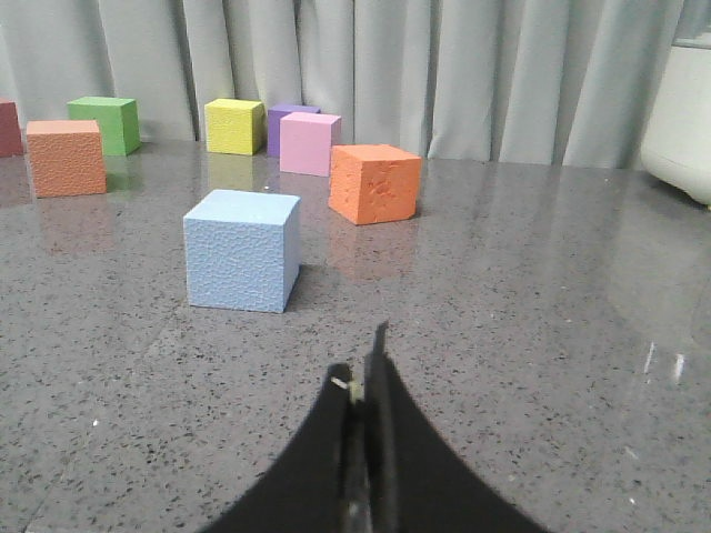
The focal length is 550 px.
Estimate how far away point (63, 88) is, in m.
0.751
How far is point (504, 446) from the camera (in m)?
0.244
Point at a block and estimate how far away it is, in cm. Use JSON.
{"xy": [242, 258], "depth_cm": 32.9}
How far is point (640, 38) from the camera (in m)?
0.690
